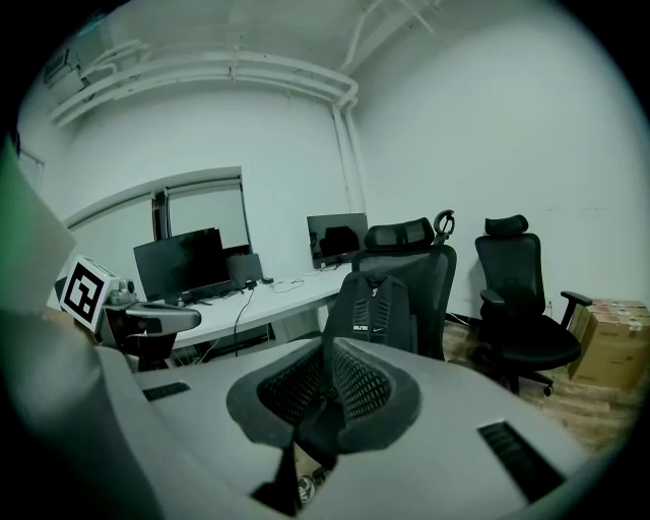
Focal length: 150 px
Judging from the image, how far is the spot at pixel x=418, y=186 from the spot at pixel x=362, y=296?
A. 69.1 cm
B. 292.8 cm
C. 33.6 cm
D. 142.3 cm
D. 142.3 cm
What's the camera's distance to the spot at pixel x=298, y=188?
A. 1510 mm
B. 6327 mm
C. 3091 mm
A. 1510 mm
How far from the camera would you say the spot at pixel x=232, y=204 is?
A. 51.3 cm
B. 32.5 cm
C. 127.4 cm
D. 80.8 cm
C. 127.4 cm
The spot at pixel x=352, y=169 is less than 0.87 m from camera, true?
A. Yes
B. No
B. No
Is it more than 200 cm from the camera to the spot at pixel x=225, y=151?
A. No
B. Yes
A. No
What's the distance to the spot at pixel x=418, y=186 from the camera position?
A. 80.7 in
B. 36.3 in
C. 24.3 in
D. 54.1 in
D. 54.1 in
